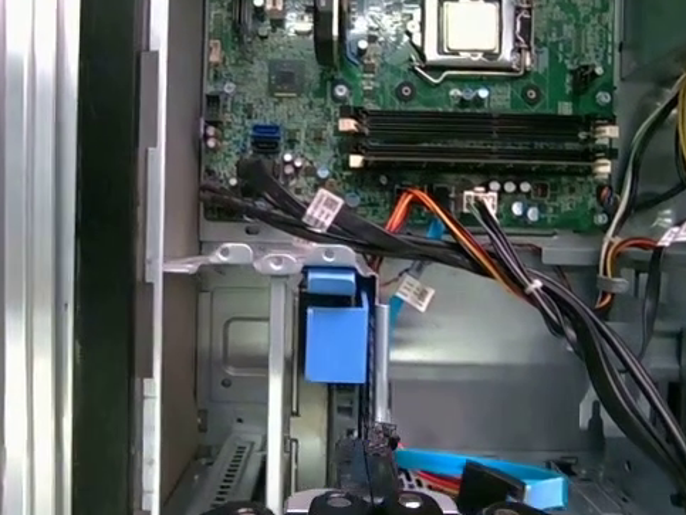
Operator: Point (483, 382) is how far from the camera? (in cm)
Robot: Roughly 35.7 centimetres.
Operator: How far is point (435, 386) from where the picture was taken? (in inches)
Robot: I'd say 14.0 inches.
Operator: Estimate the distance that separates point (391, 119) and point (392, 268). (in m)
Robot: Around 0.090 metres, point to point.
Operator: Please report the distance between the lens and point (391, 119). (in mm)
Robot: Estimated at 325 millimetres.
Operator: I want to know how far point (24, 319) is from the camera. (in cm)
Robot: Close to 35.0 centimetres.
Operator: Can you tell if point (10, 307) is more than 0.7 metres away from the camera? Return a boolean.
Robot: False
